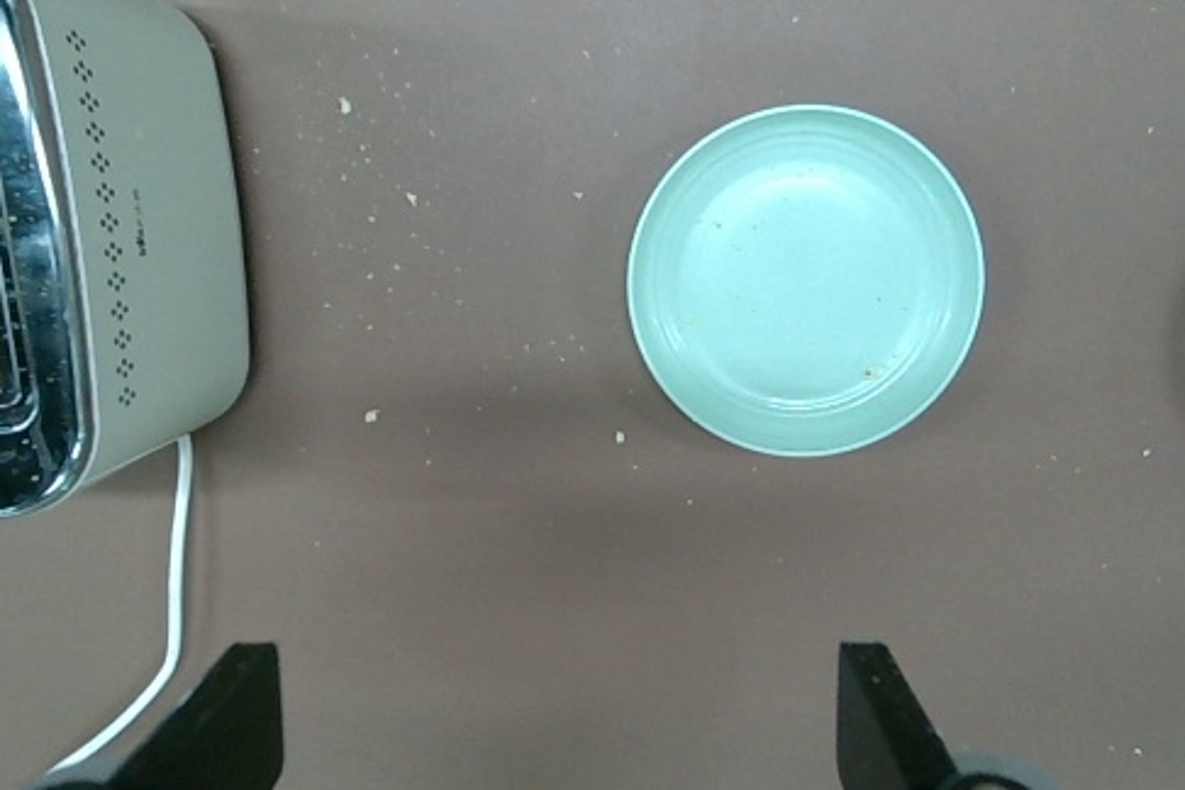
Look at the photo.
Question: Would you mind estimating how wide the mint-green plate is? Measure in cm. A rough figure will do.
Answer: 20

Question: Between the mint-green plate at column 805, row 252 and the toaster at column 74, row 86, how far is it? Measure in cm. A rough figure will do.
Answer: 37

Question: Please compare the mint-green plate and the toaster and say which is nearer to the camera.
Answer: toaster

